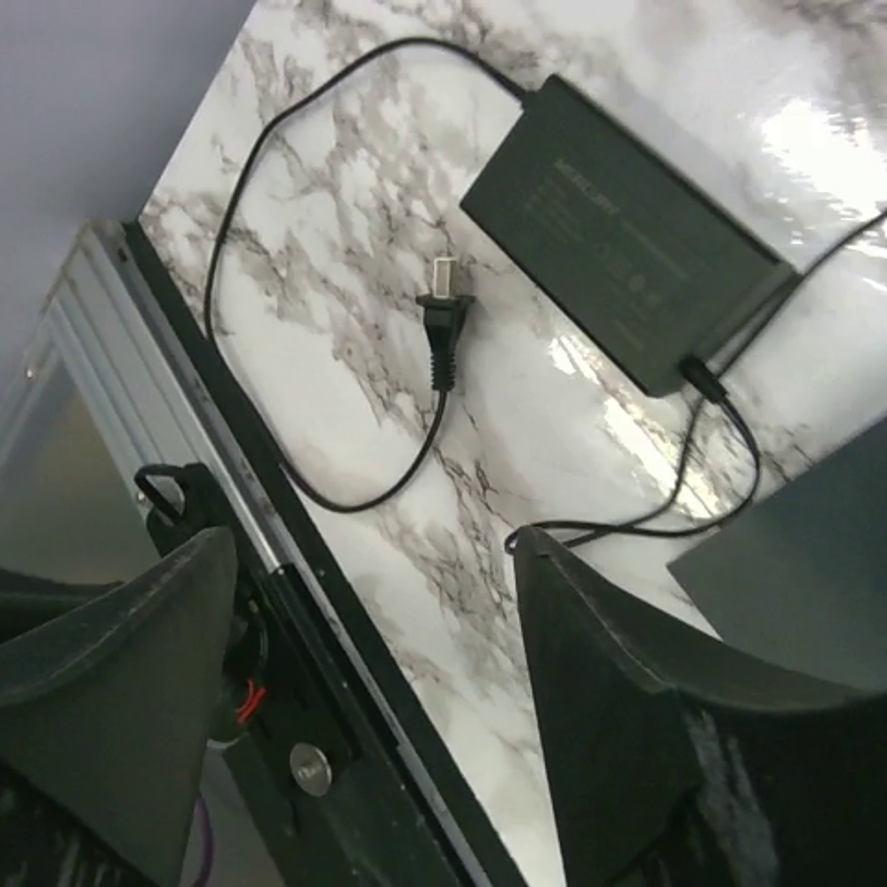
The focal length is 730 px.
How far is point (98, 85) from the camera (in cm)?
40.9
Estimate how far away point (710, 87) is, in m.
0.253
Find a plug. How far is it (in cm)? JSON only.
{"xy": [444, 309], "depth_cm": 30.3}
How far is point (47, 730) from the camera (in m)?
0.070
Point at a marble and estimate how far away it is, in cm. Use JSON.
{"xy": [806, 109], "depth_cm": 23.6}
